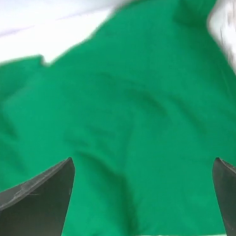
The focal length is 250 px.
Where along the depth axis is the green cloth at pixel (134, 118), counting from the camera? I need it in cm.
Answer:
42.9
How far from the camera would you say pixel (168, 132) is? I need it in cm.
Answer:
39.5
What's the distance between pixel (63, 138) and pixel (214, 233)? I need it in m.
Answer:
0.328
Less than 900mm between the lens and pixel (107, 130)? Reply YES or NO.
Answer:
YES
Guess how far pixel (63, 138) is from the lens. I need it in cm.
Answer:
50.9
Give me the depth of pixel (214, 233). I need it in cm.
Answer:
34.8
